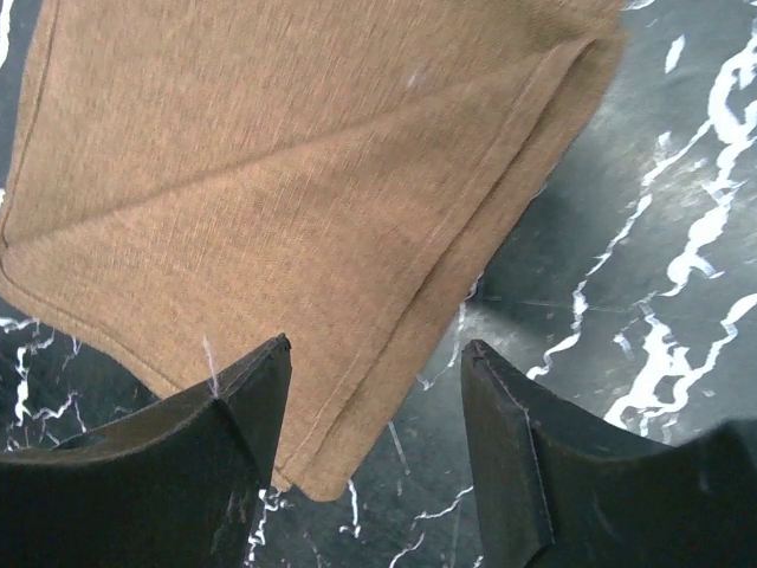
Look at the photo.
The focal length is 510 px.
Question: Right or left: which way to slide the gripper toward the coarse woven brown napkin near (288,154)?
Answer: left

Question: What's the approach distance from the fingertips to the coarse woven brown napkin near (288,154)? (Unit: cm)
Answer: approximately 10.0 cm

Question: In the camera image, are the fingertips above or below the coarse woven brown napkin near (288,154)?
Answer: below

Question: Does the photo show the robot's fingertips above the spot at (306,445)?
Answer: yes

